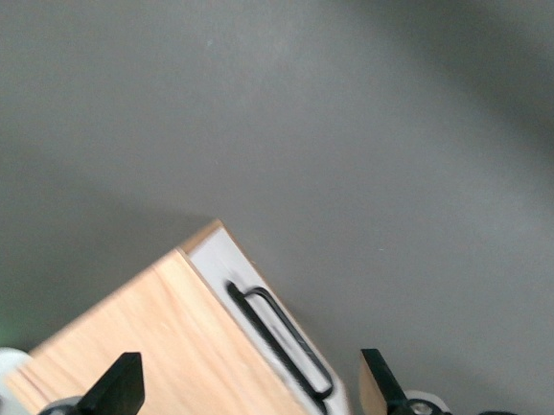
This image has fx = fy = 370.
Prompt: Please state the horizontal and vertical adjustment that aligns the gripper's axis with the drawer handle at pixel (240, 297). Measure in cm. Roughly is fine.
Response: Left 3 cm, down 3 cm.

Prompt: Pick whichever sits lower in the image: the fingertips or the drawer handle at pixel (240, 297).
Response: The fingertips.

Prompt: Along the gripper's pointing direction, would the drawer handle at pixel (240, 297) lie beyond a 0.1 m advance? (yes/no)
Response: Yes.

